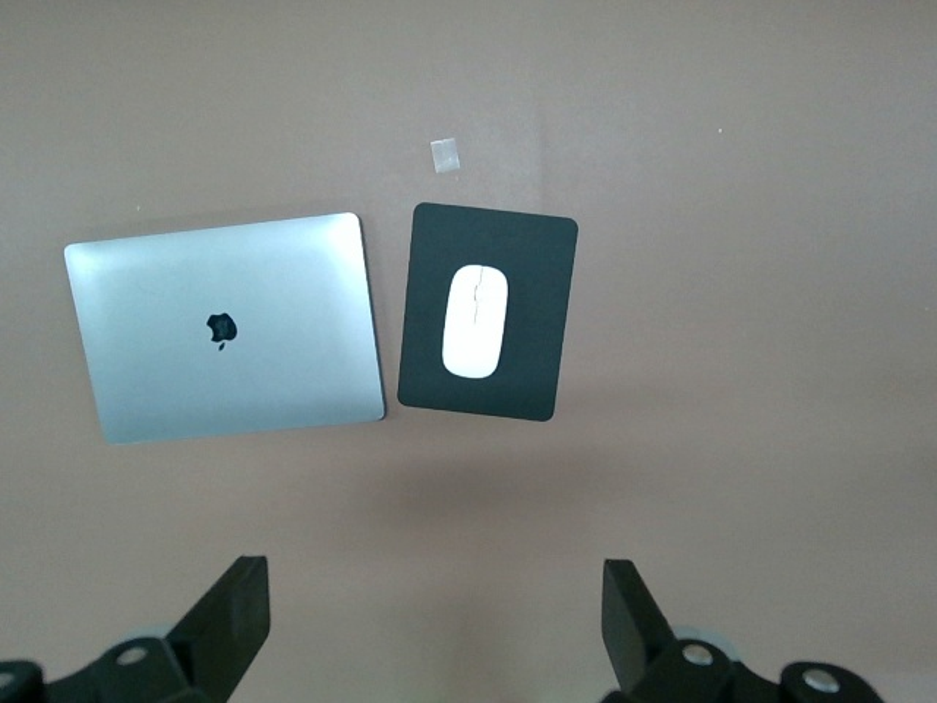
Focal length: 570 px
How far do I need to slide sideways to line up with the small white oval mouse?
Answer: right 1.0 centimetres
how far forward along the gripper's axis is the small white oval mouse relative to the finger tips
1. 40.6 centimetres 2. 19.1 centimetres
Answer: 1
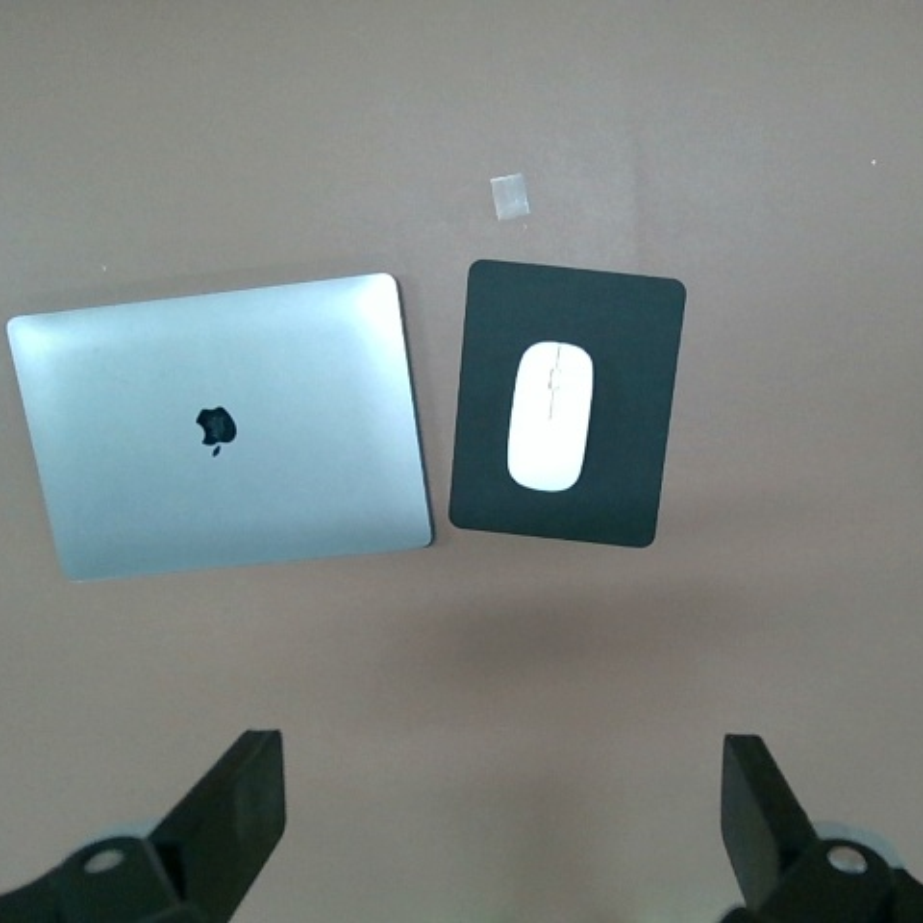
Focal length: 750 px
How far do I need to slide sideways to line up with the mouse?
Answer: right 1.0 centimetres
how far forward along the gripper's axis is the mouse relative to the finger tips
1. 18.3 centimetres 2. 40.2 centimetres 3. 88.3 centimetres 4. 8.3 centimetres
Answer: 2
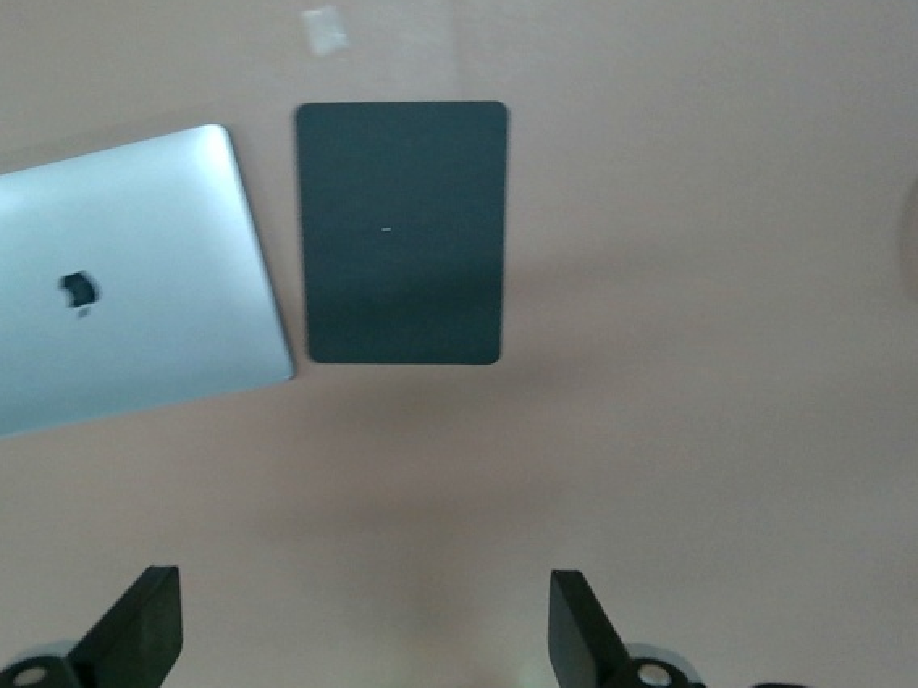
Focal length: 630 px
How far do I need to slide sideways to line up with the silver laptop?
1. left 24.3 centimetres 2. right 24.3 centimetres
Answer: 1
how far forward along the gripper's axis is the silver laptop relative to the finger tips
1. 18.1 centimetres 2. 34.9 centimetres
Answer: 2
